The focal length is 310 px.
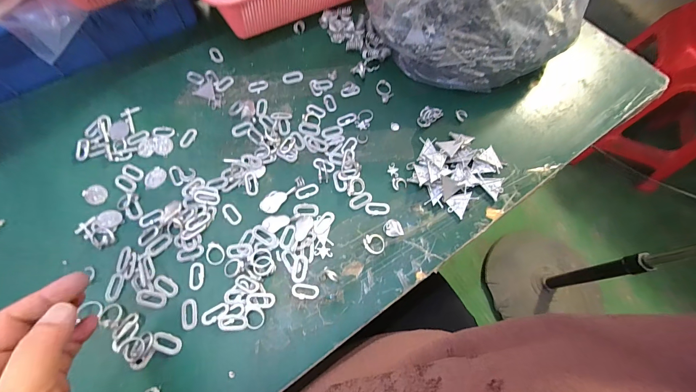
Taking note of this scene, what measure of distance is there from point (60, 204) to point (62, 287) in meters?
0.180

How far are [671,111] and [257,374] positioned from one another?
5.433 feet

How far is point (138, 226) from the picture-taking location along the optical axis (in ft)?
1.073

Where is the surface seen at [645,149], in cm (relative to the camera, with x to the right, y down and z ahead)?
(98.4, -15.4, 102.1)

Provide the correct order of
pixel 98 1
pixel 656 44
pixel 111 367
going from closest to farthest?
pixel 111 367 < pixel 98 1 < pixel 656 44

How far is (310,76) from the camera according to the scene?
418 millimetres

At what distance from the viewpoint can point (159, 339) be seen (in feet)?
0.926

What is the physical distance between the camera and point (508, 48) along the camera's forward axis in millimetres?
365

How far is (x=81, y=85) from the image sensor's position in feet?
1.352

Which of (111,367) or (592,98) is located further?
(592,98)

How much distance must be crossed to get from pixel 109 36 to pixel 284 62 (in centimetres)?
22.4

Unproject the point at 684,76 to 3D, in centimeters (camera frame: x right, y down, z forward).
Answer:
(95.7, -33.9, 87.8)

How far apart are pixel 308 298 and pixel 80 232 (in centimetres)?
24.9

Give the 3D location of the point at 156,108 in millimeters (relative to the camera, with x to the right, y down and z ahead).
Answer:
(-242, -110, 391)

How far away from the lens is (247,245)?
321 millimetres

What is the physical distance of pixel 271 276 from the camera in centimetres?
31.0

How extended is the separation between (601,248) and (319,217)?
122.4 cm

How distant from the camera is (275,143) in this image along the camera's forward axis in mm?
366

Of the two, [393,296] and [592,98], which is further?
[592,98]

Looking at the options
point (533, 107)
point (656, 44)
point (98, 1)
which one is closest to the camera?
point (98, 1)

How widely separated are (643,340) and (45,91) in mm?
628

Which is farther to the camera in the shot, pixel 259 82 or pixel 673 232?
pixel 673 232

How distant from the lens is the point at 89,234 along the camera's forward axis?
0.320 meters
